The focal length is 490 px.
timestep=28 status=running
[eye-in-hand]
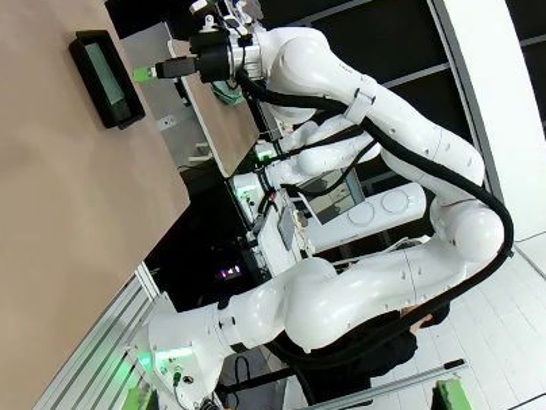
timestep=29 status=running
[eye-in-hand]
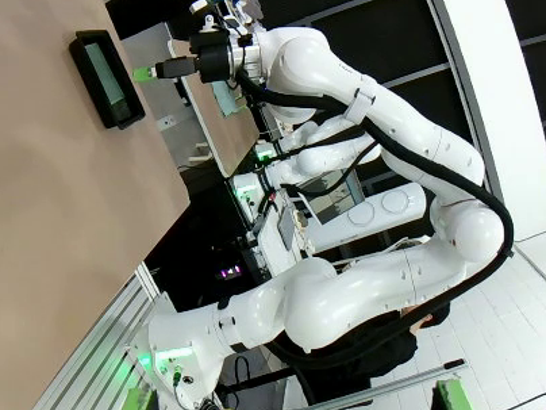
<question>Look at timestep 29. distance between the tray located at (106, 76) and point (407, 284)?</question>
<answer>Straight line: 64 centimeters.</answer>
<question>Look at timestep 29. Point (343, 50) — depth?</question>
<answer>About 447 centimeters.</answer>
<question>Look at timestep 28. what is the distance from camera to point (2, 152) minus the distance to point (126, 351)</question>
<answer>My estimate is -34 centimeters.</answer>
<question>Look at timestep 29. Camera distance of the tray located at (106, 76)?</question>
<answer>About 84 centimeters.</answer>
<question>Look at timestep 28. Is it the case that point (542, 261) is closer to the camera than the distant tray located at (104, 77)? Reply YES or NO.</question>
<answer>NO</answer>
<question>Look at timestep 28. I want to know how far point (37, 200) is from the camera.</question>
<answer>That's 55 centimeters.</answer>
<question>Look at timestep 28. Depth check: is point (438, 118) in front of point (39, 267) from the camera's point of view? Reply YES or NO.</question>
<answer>NO</answer>
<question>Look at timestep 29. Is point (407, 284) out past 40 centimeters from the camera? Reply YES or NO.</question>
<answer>YES</answer>
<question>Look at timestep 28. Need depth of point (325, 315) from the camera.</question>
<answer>83 centimeters.</answer>
